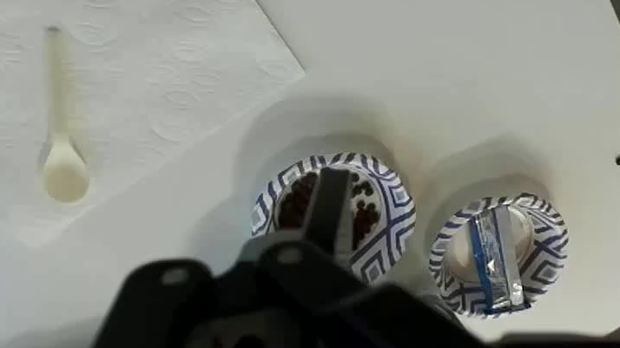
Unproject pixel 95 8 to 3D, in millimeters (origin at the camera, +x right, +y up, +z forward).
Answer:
(-166, 131, 520)

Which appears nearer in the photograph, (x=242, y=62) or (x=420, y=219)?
(x=242, y=62)

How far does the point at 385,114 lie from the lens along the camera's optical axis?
58.9 centimetres

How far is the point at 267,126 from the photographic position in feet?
1.904

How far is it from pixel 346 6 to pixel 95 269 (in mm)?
333

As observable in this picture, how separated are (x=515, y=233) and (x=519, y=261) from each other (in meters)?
0.033

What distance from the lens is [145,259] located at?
0.627m

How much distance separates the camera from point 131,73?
546 mm

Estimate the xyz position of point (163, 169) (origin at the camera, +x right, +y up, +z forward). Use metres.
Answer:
(-0.127, 0.005, 0.588)

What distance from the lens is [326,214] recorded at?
0.135 m

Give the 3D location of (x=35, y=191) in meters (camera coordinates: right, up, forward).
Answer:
(-0.230, -0.013, 0.582)

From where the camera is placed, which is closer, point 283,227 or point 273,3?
point 273,3

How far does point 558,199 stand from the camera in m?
0.654

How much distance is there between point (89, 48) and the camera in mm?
533

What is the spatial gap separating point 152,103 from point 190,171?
71 mm

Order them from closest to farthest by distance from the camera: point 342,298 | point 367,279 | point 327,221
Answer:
point 342,298, point 327,221, point 367,279

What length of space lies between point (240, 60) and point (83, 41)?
0.122 m

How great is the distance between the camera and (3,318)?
63.5 centimetres

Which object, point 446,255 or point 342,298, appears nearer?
point 342,298

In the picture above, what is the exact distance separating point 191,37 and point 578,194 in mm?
424

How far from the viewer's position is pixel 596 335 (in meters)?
0.758

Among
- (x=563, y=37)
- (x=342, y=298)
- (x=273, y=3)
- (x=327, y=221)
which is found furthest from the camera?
(x=563, y=37)

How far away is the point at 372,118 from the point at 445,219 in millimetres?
132
